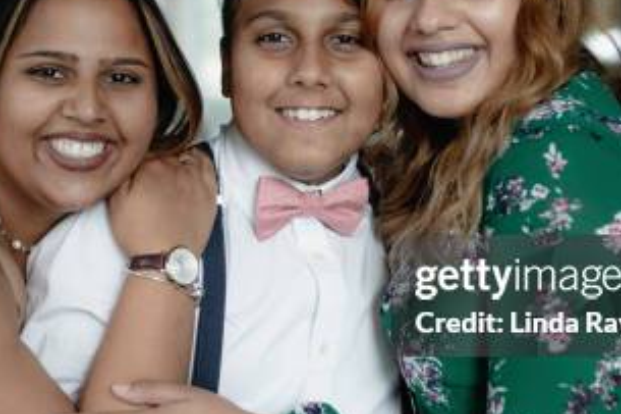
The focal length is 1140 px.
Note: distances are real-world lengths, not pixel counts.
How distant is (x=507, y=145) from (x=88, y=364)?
1.66 feet

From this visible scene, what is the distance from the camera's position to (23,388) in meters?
1.15

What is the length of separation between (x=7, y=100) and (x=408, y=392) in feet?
1.88

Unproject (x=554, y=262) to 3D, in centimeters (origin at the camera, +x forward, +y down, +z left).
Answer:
(109, 5, -23)

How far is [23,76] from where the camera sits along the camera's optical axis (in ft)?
4.27

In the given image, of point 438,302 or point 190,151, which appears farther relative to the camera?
point 190,151

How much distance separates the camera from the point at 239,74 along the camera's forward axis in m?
1.35

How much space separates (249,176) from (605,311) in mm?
476

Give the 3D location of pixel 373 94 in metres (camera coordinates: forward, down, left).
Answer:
(1.36, -0.13, -0.08)

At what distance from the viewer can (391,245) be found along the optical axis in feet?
4.38

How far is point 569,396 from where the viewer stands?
1061 mm

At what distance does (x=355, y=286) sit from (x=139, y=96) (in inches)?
13.3

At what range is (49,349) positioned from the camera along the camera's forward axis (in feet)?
4.06

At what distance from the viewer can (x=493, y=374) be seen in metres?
1.10

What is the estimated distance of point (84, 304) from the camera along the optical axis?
49.1 inches

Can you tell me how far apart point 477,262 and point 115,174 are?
438 millimetres

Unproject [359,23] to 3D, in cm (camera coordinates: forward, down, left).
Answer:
(133, -21, -6)

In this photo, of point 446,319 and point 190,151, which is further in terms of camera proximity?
point 190,151

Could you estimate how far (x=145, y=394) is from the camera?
1129 mm

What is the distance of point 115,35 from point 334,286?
385 mm
